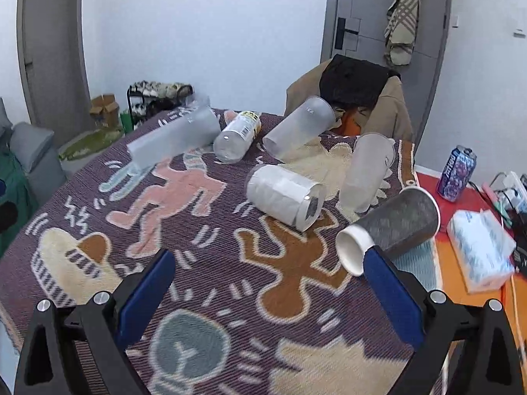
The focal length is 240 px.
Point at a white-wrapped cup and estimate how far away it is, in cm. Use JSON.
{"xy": [288, 195], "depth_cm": 30.0}
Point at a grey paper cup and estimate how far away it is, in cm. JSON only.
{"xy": [392, 228], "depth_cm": 24.9}
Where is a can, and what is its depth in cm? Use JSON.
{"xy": [455, 168], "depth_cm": 36.8}
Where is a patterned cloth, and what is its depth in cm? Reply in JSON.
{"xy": [229, 301], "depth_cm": 23.5}
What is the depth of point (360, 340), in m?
0.197
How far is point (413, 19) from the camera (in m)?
1.024
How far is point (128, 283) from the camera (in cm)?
7.5
